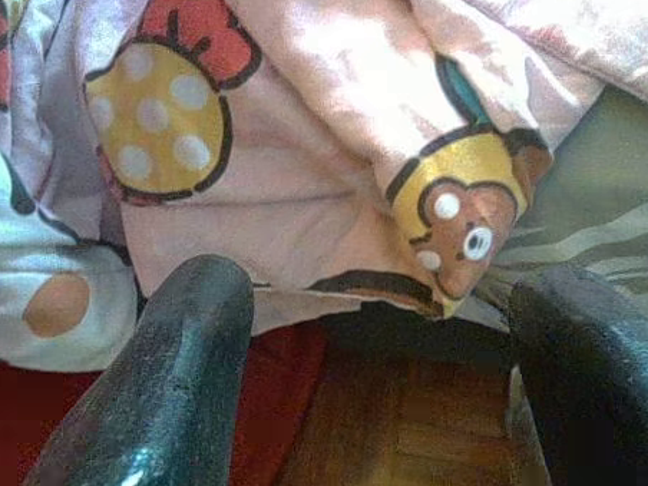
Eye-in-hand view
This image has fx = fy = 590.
Compared with the spot at pixel x=108, y=476, is the spot at pixel x=394, y=244 farther from the camera? True or false?
Answer:
True.
camera to the spot at pixel x=488, y=3 distance pls
Answer:
Approximately 8.5 in.
Would you say the spot at pixel x=93, y=297 is behind the spot at pixel x=184, y=78, depth-wise, from the camera's view? True or false?
Answer:
True.
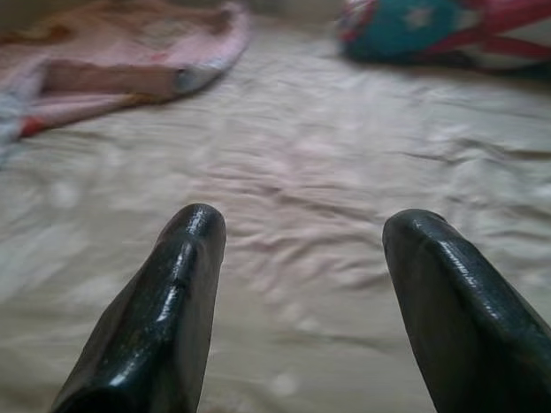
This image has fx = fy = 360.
Compared with the spot at pixel x=309, y=273, is the spot at pixel x=498, y=141 farther from the camera? True or false?
Answer:
True.
camera to the spot at pixel x=72, y=322 distance pls
Answer:
Approximately 14.1 in.
Would you say the spot at pixel x=329, y=65 is behind the spot at pixel x=49, y=120, depth-wise, from the camera's view? True or false?
Answer:
True.
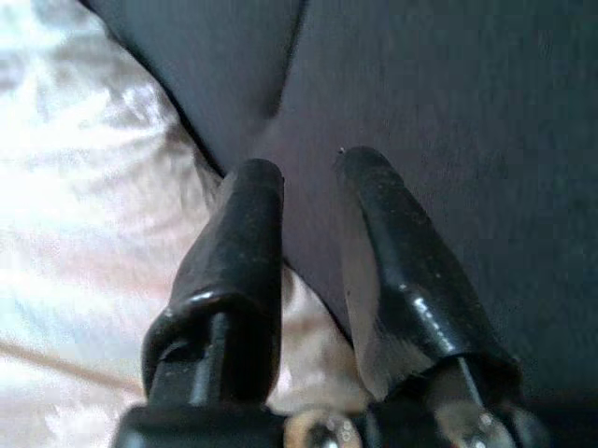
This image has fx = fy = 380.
Compared with the spot at pixel x=237, y=249, is the spot at pixel x=96, y=269 farther from the camera? True or false?
Answer:
True.
camera to the spot at pixel x=62, y=18 distance pls
Answer:
Approximately 14.6 in.
Would you say the spot at pixel x=40, y=378 is behind the spot at pixel x=69, y=216, depth-wise, from the camera's view? True or false?
Answer:
False.
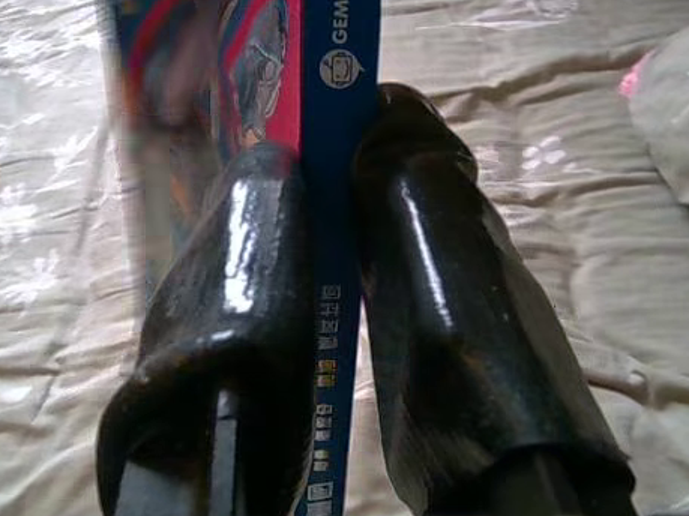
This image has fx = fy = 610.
Compared with the spot at pixel x=59, y=56, is the spot at pixel x=35, y=327 farther from the camera? True or false?
Answer:
False.
camera to the spot at pixel x=454, y=54 distance pls
Answer:
Approximately 27.6 in.
Would you say the spot at pixel x=418, y=29 is behind the spot at pixel x=641, y=264, depth-wise, from the camera's view? True or false?
Answer:
True.
